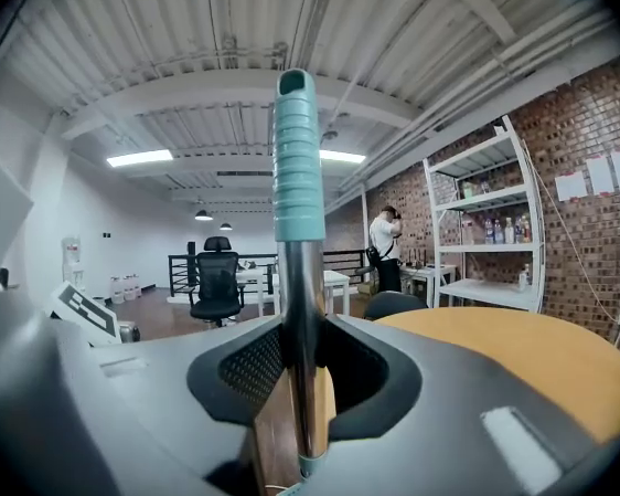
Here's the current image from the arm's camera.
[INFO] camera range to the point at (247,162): 3034 millimeters
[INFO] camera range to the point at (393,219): 2057 millimeters
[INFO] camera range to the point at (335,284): 1797 millimeters
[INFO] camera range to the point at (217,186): 4464 millimeters
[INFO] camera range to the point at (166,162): 2616 millimeters
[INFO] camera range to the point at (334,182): 4286 millimeters
